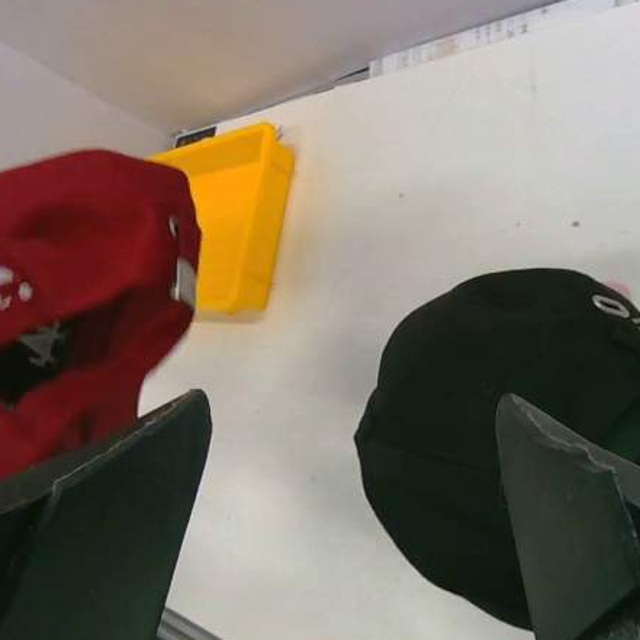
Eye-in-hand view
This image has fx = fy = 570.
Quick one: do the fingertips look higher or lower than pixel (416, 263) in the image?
lower

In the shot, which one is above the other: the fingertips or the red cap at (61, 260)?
the red cap at (61, 260)

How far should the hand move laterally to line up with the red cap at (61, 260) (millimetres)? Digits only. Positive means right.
-128

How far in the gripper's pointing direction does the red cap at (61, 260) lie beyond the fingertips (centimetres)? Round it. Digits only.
10

